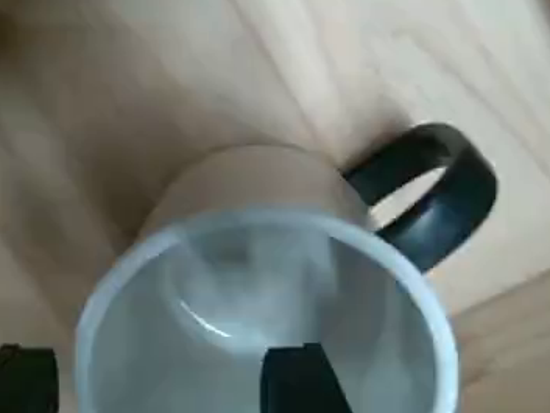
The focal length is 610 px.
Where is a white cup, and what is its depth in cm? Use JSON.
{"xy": [260, 253], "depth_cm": 21.9}
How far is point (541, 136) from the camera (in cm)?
21.0
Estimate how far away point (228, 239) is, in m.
0.219
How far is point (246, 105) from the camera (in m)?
0.216
